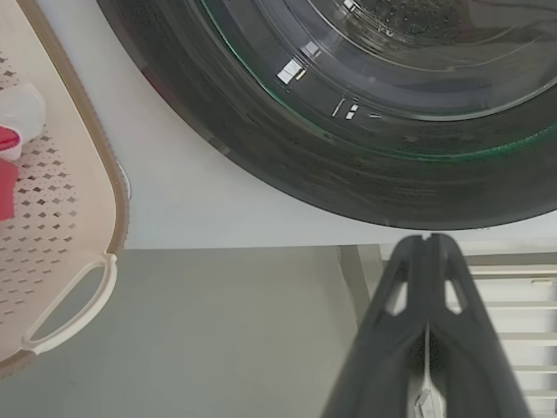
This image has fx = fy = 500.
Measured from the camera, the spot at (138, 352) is 84.2 cm away.
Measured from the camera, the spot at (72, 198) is 57.3 cm away.
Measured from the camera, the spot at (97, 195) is 56.8 cm away.
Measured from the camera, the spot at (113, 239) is 57.1 cm away.
